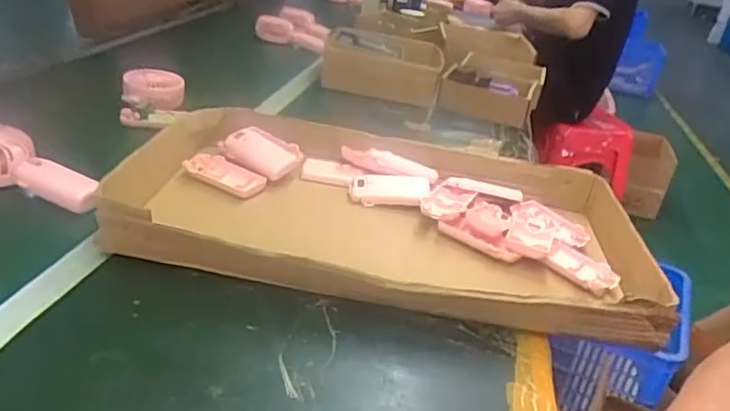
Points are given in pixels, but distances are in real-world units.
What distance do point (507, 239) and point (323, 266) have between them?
0.229 meters

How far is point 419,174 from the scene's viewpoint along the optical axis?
0.758 metres

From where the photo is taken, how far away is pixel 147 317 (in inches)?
19.34

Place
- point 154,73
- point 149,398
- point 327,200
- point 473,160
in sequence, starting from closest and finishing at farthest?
point 149,398 → point 327,200 → point 473,160 → point 154,73

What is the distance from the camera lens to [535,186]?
0.791 metres

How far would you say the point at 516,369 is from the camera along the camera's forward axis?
1.646 ft

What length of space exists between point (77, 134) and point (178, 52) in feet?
1.906

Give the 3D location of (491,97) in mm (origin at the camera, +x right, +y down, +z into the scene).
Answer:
(237, -203, 1154)

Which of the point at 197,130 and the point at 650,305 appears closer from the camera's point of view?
the point at 650,305

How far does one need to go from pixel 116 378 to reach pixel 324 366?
0.487 feet

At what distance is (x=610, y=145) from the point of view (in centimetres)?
210.0

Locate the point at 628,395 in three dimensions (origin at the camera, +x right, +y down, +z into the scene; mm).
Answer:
(546, 393, 1274)

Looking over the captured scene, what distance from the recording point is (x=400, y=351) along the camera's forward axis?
501 mm

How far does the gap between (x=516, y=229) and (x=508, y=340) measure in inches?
6.64

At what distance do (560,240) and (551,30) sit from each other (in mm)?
1228

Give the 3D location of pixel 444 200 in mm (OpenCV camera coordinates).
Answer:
(92, -6, 714)

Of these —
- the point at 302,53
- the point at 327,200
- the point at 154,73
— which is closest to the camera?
the point at 327,200

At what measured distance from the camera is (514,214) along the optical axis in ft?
2.363

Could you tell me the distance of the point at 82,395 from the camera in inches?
16.01

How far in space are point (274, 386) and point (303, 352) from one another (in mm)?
47

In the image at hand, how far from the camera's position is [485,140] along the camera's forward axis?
3.300 feet

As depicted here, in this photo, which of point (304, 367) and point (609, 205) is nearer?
point (304, 367)

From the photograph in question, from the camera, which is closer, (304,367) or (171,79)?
(304,367)
